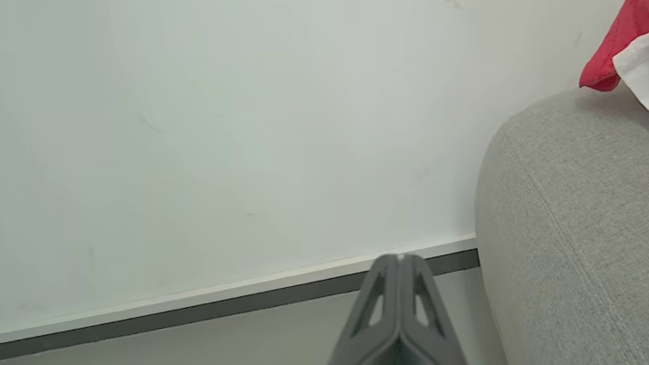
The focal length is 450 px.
1. Point [279, 116] vs point [96, 207]: is the first one nearer the camera?
Yes
2. What's the camera's distance to the wall at [144, 61]? Roughly is fine. Spell it out.
Twenty-five inches
3. Find the real distance, not the image one, between the wall at [144, 61] and point [297, 239]. Roughly is fine. Spell it out.
Thirteen inches
